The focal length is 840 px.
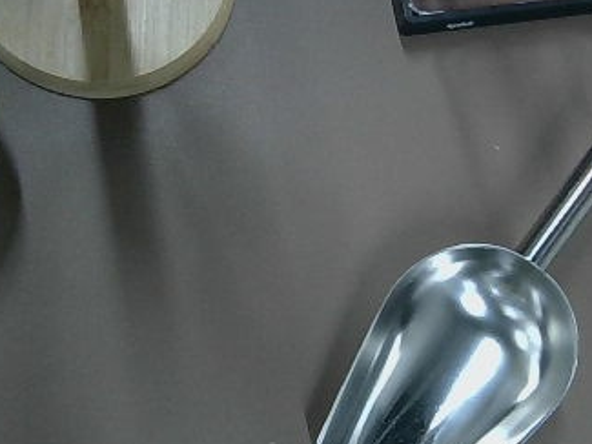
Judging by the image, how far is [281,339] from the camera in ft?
1.431

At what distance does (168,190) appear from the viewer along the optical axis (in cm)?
44.9

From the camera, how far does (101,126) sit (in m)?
0.455

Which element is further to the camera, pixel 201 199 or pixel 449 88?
pixel 449 88

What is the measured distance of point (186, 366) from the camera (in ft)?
1.404

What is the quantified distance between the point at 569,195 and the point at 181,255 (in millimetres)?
199

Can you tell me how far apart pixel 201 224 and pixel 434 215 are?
0.127 metres

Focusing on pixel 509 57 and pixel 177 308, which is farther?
pixel 509 57

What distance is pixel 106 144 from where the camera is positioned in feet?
1.484

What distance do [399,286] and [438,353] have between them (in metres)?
0.040

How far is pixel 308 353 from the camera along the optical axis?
1.429ft

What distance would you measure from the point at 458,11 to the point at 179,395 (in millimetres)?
263

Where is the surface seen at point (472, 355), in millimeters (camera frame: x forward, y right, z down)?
(417, 88, 67)

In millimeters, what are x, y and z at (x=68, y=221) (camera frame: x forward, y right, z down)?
(440, -119, 0)

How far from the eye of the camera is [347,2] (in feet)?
1.595

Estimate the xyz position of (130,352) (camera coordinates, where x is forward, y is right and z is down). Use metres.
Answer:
(0.427, -0.084, 0.066)

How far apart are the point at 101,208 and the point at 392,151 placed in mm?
161

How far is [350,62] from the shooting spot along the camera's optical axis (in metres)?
0.477

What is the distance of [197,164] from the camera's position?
1.491 feet

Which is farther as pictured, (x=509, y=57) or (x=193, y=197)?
(x=509, y=57)

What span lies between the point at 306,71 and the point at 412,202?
0.309 ft
